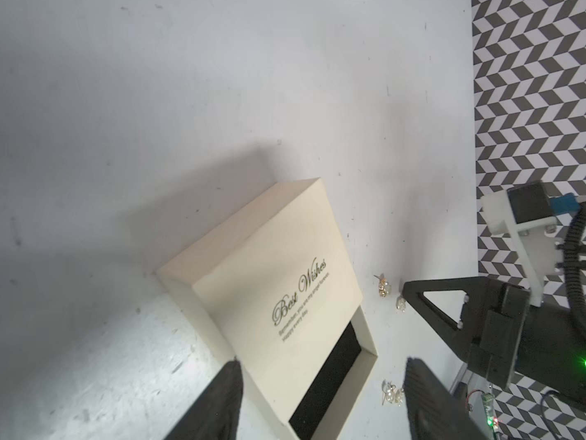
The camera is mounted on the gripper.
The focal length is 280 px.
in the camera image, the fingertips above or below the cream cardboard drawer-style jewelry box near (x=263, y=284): Below.
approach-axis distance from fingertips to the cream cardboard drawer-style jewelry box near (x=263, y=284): 0.030 m.
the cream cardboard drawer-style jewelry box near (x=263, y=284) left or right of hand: Left.
